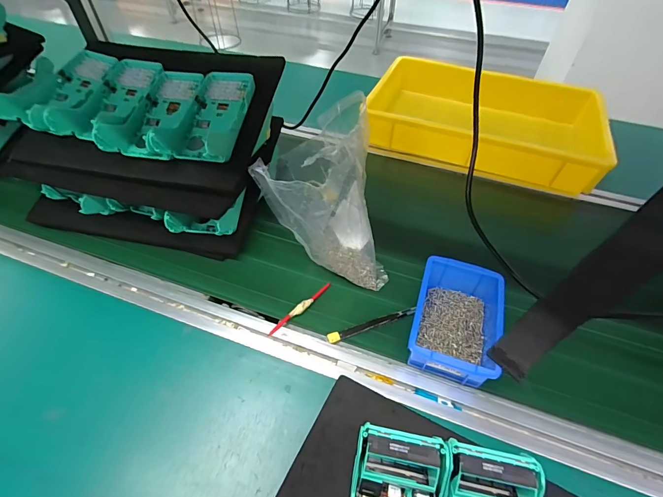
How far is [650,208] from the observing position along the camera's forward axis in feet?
0.468

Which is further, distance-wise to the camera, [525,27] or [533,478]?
[525,27]

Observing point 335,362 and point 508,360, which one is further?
point 335,362

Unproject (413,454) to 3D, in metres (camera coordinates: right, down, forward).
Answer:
(0.068, 0.172, 0.290)

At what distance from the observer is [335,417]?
1.185ft

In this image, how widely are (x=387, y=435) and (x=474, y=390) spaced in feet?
0.509

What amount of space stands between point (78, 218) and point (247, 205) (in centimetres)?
26.7

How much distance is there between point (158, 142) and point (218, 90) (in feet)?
0.453

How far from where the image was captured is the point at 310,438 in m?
0.356

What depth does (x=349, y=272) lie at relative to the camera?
19.27 inches

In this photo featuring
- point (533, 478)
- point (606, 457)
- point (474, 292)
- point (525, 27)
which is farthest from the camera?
point (525, 27)

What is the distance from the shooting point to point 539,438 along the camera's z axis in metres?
0.374

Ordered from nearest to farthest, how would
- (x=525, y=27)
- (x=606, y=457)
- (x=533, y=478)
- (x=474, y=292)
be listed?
(x=533, y=478)
(x=606, y=457)
(x=474, y=292)
(x=525, y=27)

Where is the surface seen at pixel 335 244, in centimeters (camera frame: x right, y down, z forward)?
(0.6, -0.6, 53.3)

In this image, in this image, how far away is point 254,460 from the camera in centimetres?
35.1

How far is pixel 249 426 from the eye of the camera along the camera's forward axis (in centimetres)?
37.4

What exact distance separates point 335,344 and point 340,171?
0.227 m

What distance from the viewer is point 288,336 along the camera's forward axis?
1.441 ft

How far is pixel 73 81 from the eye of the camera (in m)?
0.544

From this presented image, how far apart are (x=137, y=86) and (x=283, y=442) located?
54.3 cm

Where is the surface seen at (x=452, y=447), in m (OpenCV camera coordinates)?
(0.105, 0.172, 0.301)

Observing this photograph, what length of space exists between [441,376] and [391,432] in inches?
5.31

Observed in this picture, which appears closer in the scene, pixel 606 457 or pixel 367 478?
pixel 367 478
